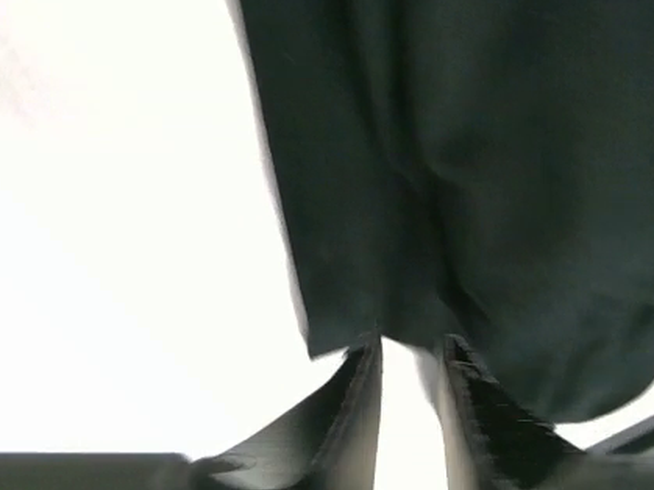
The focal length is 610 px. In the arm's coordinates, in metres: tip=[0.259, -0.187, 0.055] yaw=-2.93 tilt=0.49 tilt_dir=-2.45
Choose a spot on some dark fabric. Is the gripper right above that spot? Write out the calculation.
Dark fabric: at (579, 125)
Where the gripper would land: (351, 277)
Offset right in the image ≈ 0.056 m
Offset up in the image ≈ 0.043 m
Image right, in the arm's axes = (cos(yaw), sin(yaw)) = (cos(-2.93), sin(-2.93)) = (-0.978, -0.210)
Image up, in the arm's axes = (-sin(yaw), cos(yaw)) = (0.210, -0.978)
Move = offset right × image right + offset up × image up = 0.056 × (-0.978, -0.210) + 0.043 × (0.210, -0.978) = (-0.046, -0.054) m
Goal = tip + move = (0.259, -0.187) + (-0.046, -0.054) = (0.213, -0.241) m
Length of the move = √((-0.046)² + (-0.054)²) = 0.071 m
Lined up (within 0.02 m)? 0.071 ≥ 0.02, so no
